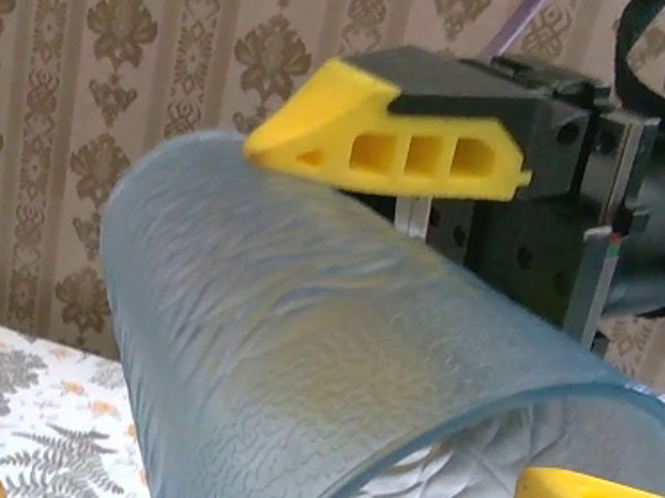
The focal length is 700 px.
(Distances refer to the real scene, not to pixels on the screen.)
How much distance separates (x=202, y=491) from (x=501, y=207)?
141 millimetres

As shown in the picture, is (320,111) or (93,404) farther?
(93,404)

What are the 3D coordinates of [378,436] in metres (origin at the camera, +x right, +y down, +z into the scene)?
(0.005, 0.023, 0.088)

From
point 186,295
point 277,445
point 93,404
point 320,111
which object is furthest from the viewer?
point 93,404

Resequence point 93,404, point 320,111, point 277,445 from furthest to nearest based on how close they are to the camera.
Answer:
point 93,404 > point 320,111 > point 277,445

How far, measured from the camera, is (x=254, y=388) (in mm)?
102

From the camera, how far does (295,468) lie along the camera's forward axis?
0.088 m

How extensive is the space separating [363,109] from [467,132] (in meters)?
0.026

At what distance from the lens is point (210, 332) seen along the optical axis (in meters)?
0.115

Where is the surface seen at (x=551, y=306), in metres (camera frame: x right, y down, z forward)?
(0.059, 0.016, 0.197)

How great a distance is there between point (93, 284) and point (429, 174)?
569 millimetres

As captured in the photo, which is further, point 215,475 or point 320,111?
point 320,111

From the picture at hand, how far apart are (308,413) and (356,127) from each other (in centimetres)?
8.7

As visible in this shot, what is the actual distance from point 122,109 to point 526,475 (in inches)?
23.49

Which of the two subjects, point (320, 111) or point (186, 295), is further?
point (320, 111)

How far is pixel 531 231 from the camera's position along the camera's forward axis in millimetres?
201

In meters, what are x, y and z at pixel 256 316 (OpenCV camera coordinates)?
(-0.012, 0.011, 0.113)

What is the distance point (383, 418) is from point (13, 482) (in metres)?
0.436

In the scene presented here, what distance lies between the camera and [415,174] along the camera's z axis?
174mm

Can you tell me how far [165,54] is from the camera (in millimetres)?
607

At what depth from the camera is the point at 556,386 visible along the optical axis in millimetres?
95

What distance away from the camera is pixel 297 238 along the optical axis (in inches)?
5.13

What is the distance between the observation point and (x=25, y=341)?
61.6 cm
